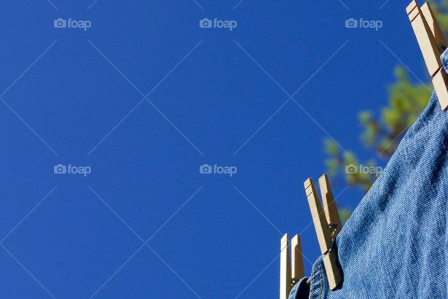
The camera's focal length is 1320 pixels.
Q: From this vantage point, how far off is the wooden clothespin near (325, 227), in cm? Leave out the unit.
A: 88.0
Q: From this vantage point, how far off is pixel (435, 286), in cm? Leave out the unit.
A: 69.2
